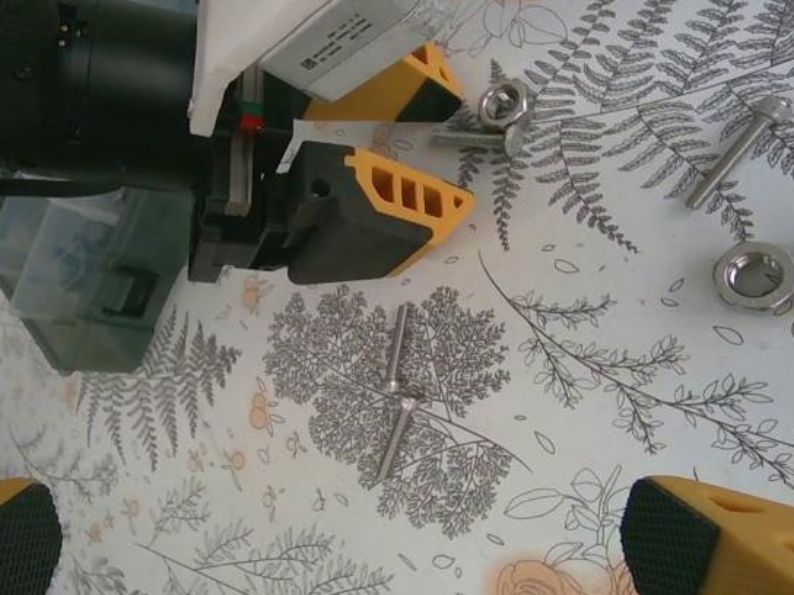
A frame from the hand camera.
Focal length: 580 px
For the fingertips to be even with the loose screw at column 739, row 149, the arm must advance 0.099 metres.
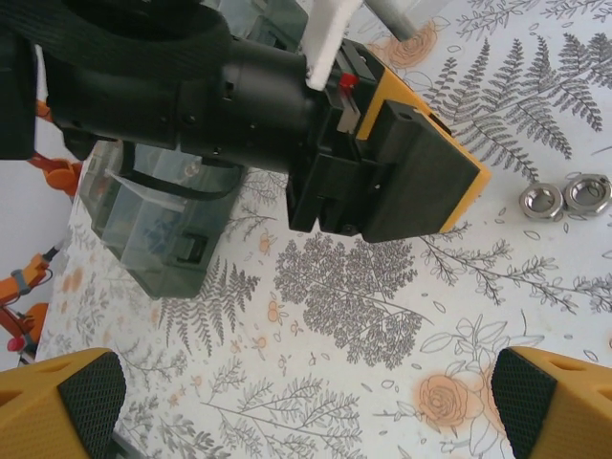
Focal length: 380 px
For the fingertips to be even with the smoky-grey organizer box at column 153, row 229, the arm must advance 0.269 metres.
